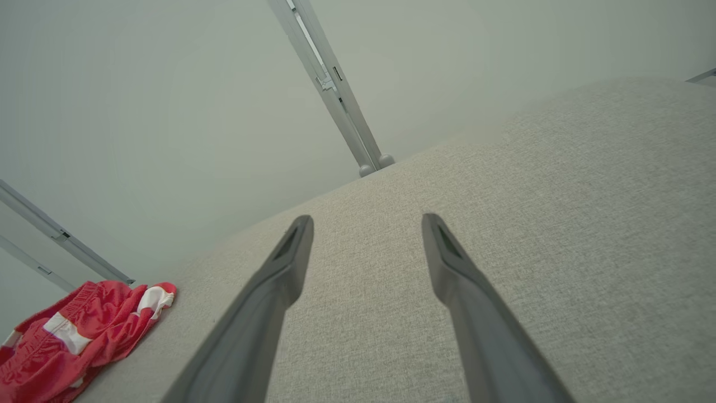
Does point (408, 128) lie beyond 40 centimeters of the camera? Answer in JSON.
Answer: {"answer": true}
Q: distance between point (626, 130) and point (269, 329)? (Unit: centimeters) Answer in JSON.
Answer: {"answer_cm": 36.3}
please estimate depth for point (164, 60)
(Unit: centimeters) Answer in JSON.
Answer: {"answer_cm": 56.1}
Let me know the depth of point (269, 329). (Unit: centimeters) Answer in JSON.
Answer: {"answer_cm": 7.0}
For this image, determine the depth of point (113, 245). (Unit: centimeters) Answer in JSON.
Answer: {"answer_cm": 90.6}
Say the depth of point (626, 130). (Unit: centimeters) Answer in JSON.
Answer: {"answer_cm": 26.5}
